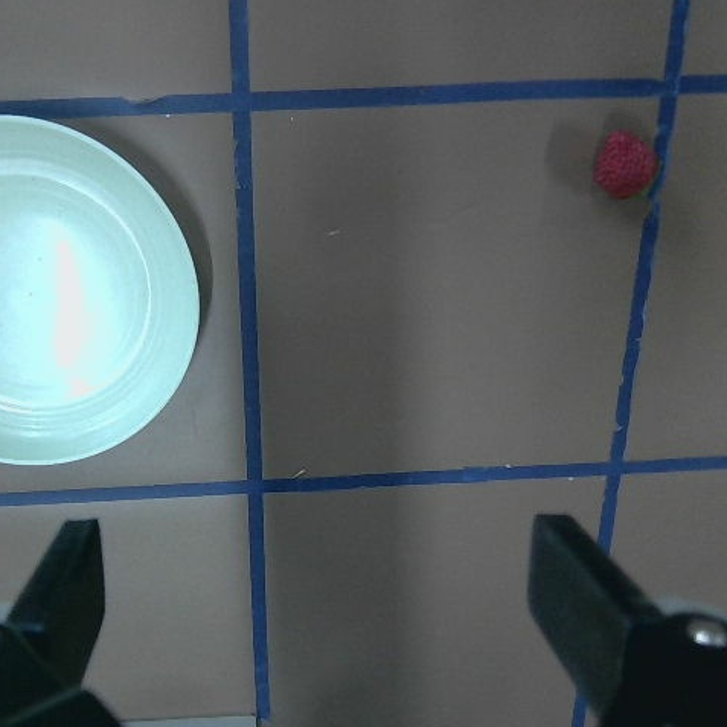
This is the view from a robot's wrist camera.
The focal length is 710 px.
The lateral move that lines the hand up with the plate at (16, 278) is 161 mm left.
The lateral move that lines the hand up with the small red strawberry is 179 mm right.
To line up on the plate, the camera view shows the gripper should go up.
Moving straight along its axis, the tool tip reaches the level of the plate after 263 mm.
